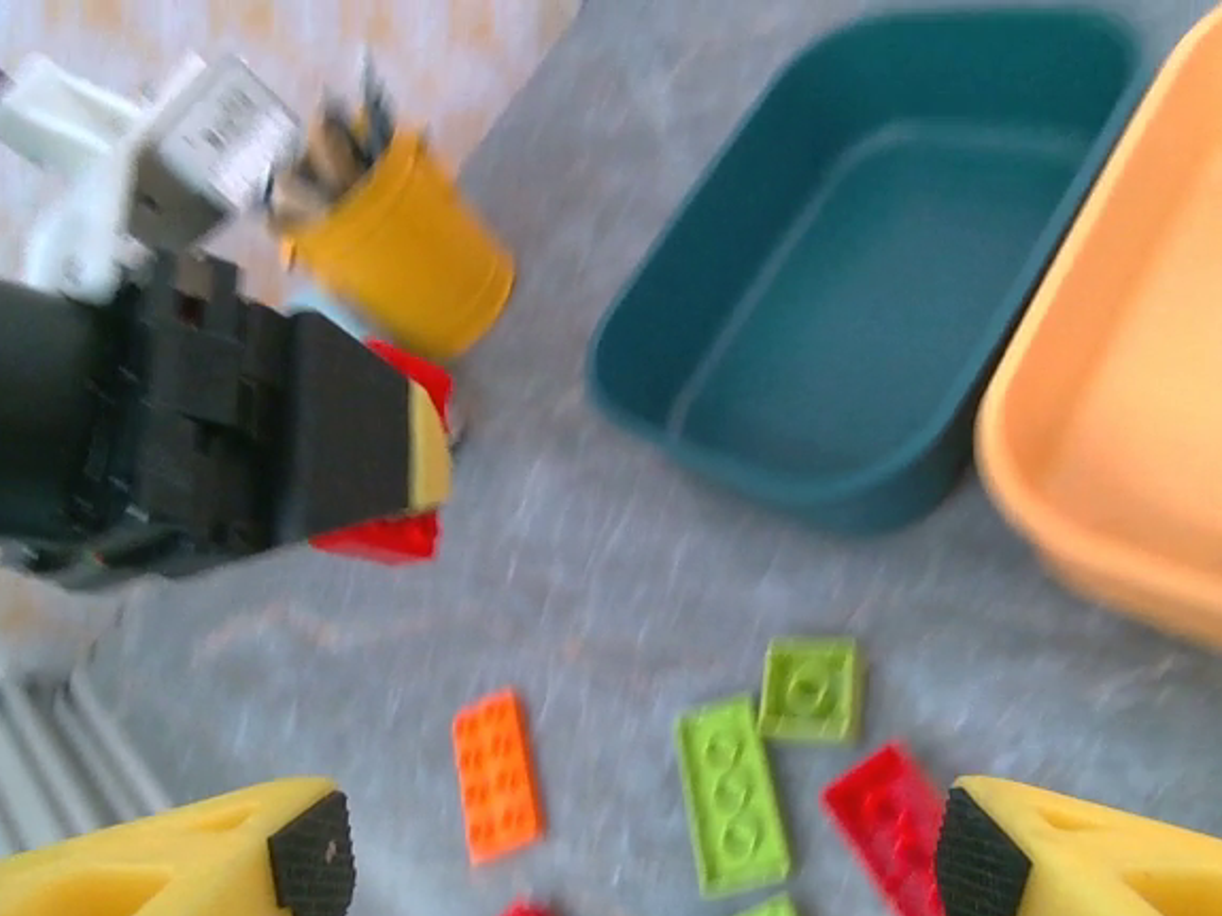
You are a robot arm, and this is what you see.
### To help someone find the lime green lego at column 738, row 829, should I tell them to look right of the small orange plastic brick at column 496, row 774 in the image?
yes

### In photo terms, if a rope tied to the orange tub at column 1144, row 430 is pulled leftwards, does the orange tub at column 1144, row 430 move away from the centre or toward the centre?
toward the centre

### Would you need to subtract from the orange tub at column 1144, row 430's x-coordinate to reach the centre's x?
yes

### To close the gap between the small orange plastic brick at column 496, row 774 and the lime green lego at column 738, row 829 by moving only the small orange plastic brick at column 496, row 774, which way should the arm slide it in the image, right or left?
right

